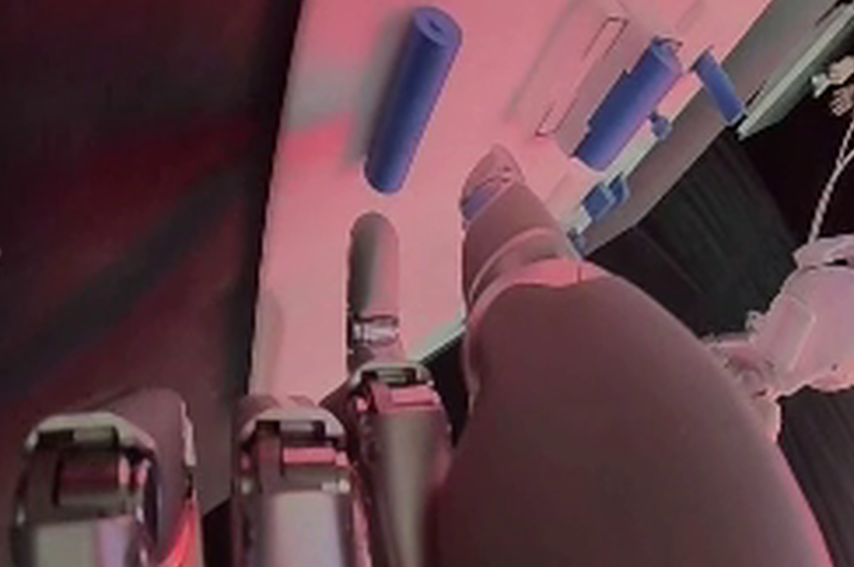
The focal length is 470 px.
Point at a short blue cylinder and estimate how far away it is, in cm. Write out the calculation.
Position in the image: (428, 54)
Opposite edges: (380, 192), (442, 13)
Span in the image = sqrt((442 - 380)^2 + (192 - 13)^2) = 189 px
Actual span ≈ 4.8 cm
Depth = focal length * actual span / span in the image = 470 * 4.8 / 189 = 11.9 cm
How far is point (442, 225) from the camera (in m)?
0.237
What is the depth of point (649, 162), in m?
0.480
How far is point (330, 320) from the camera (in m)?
0.228
